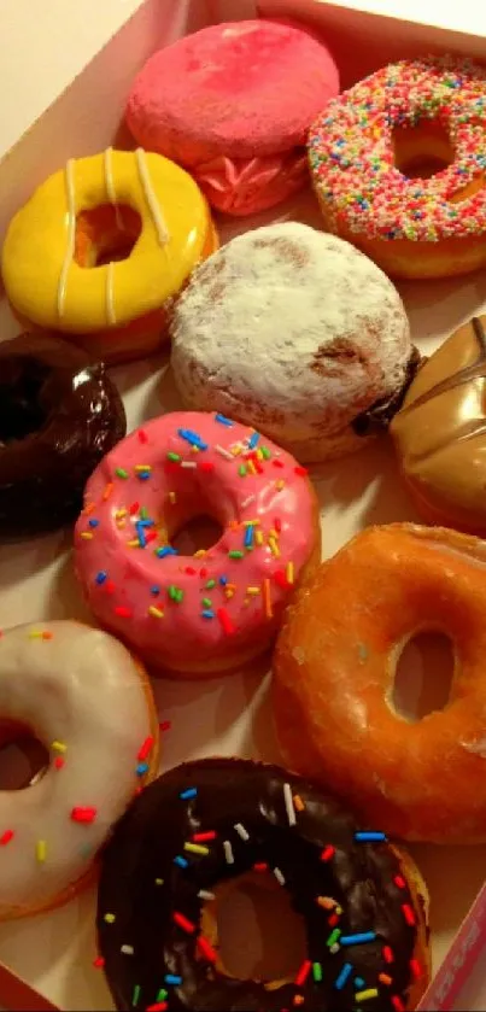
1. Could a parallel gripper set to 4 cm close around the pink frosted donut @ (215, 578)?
no
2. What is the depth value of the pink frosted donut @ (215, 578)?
Estimated at 20.6 in.
